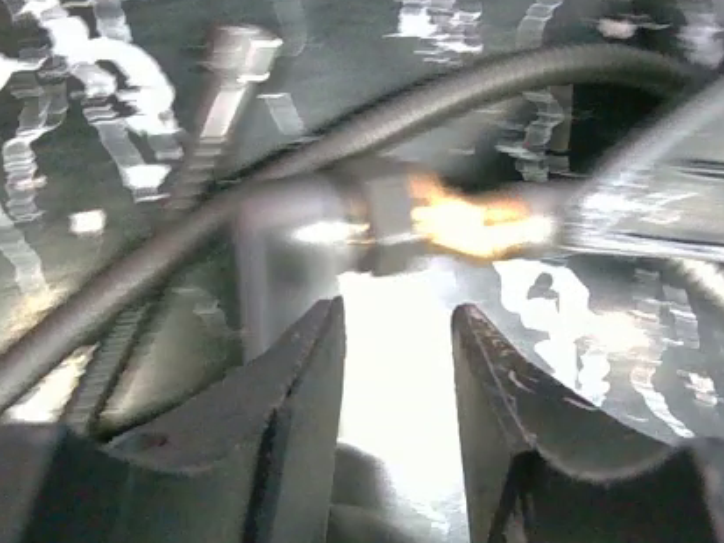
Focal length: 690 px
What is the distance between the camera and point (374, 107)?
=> around 21.2 cm
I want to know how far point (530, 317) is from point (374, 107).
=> around 9.1 cm
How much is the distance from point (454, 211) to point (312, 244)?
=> around 3.6 cm
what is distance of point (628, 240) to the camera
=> around 17.3 cm
